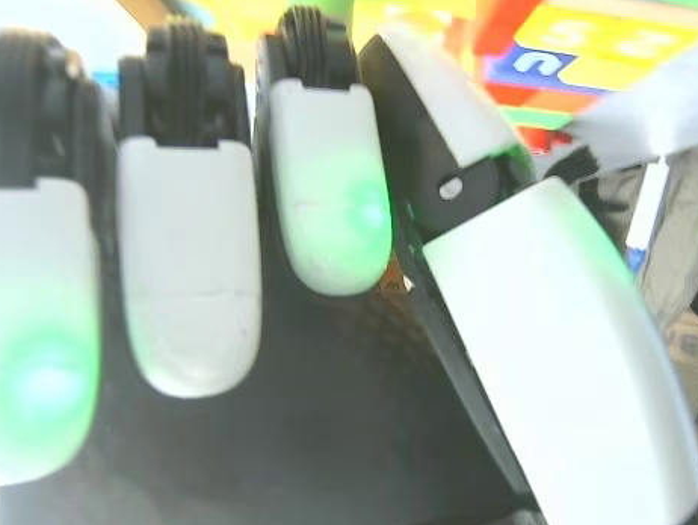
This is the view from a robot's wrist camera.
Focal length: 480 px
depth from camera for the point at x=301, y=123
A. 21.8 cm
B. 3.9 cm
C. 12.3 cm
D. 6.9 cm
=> D
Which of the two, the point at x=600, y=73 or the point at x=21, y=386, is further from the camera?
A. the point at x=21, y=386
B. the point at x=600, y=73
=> B
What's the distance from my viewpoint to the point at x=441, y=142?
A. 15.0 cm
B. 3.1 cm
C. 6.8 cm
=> C
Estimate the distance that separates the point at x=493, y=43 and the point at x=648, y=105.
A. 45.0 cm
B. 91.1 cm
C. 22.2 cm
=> C
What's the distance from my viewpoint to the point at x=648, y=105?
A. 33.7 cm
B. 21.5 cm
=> A
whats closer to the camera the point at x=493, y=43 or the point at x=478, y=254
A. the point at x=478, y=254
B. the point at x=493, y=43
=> A
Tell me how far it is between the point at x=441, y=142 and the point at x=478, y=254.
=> 1.7 cm
